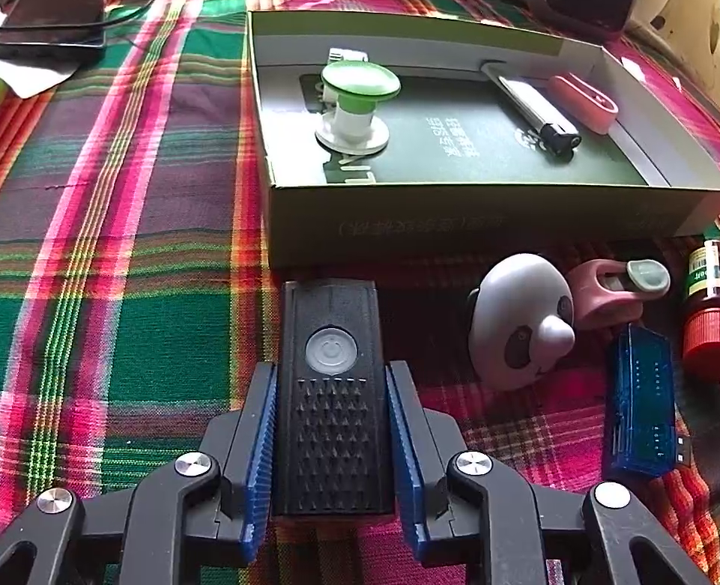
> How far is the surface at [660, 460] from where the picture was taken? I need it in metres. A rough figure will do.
~0.12 m.
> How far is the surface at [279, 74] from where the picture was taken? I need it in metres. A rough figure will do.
~0.23 m.
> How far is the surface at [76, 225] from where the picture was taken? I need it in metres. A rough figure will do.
~0.15 m.
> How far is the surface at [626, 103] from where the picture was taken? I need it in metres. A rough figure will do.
~0.25 m.
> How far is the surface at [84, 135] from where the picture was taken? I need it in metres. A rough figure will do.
~0.19 m.
